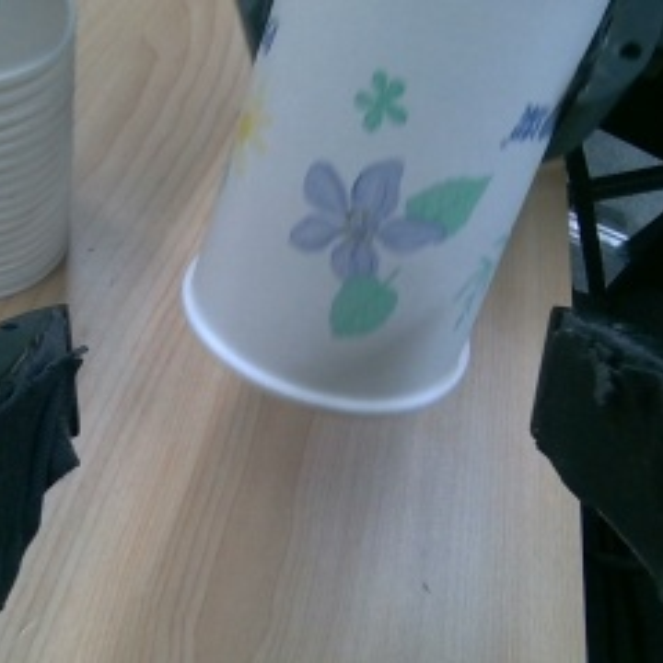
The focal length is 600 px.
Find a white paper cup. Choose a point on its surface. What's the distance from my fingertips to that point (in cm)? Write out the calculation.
Where the fingertips would meet: at (296, 371), depth ≈ 11.4 cm
White paper cup: at (407, 89), depth ≈ 9.3 cm
Ahead = object depth - fingertip depth = 9.3 - 11.4 = -2.1 cm
Right of the fingertips ≈ 1.5 cm
Down from the fingertips ≈ -4.5 cm
Straight-line distance = √(ahead² + right² + down²) = √((-2.1)² + 1.5² + (-4.5)²) = 5.2 cm
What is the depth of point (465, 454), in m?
0.24
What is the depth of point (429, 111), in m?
0.09
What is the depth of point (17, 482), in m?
0.08
